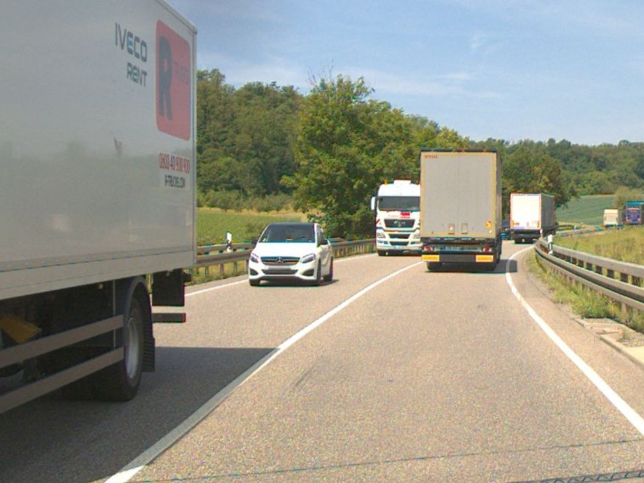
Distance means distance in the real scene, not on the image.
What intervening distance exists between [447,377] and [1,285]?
6180 mm

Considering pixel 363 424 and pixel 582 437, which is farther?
pixel 363 424

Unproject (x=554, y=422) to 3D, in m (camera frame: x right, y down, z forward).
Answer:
(1.87, 1.40, 9.80)

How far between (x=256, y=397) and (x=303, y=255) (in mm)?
20289

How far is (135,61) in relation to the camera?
1059 cm

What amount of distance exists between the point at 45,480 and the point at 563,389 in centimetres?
586

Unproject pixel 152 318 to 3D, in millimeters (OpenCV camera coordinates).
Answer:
(-1554, 671, 11506)

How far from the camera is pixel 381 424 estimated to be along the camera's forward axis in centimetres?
980

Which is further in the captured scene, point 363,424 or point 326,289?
point 326,289

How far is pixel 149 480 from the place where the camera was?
771cm

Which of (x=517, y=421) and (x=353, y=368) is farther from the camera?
(x=353, y=368)

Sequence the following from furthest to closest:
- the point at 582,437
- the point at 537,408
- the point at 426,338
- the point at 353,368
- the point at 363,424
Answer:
the point at 426,338 > the point at 353,368 > the point at 537,408 > the point at 363,424 > the point at 582,437

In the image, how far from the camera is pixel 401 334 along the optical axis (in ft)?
58.3

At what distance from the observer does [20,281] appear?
776cm

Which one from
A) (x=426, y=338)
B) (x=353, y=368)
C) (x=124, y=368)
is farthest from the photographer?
(x=426, y=338)

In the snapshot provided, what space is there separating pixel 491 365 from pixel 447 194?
26168 mm

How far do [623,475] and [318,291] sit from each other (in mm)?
21319

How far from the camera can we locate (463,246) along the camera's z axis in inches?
1567

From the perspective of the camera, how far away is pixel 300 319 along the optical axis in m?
20.2

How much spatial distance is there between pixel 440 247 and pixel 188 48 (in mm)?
27633

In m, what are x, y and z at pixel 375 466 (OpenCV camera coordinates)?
(0.36, 1.40, 8.00)

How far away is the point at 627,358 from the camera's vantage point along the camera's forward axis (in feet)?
47.5

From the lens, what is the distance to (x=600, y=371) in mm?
13151
